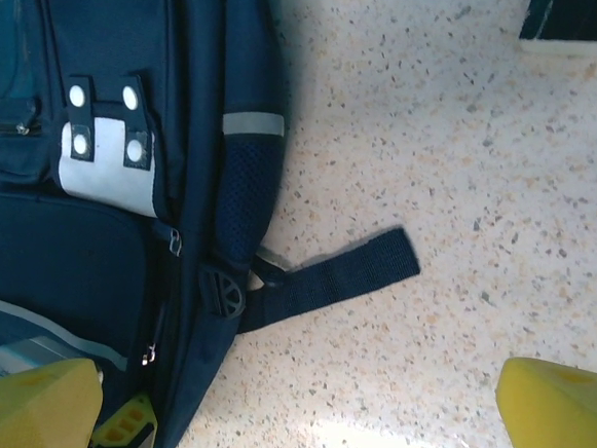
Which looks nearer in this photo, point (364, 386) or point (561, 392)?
point (561, 392)

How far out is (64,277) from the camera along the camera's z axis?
275mm

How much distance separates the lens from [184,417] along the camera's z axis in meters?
0.249

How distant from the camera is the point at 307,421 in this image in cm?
23.0

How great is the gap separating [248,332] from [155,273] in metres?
0.068

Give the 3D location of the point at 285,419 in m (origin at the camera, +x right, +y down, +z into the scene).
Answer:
(-0.008, 0.118, 0.240)

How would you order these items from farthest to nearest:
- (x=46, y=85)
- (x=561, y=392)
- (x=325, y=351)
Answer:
(x=46, y=85), (x=325, y=351), (x=561, y=392)

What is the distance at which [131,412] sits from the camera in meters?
0.237

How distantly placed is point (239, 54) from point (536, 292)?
175mm

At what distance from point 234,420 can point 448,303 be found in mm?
164

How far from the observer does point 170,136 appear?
0.730 ft

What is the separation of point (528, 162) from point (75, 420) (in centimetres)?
18.0

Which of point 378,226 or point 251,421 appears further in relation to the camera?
point 251,421

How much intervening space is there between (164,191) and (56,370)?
0.158m

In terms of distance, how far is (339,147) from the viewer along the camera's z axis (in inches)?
8.63

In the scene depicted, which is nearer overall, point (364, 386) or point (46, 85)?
point (364, 386)

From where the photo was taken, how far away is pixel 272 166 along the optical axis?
21.3cm

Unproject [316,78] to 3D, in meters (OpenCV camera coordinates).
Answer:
(0.010, -0.082, 0.227)

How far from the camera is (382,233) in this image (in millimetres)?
205

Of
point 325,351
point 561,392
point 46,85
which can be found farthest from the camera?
point 46,85

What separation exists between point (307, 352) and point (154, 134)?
0.501ft

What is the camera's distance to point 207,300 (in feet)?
0.749

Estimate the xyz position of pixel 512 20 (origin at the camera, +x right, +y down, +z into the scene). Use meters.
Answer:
(0.091, -0.087, 0.173)
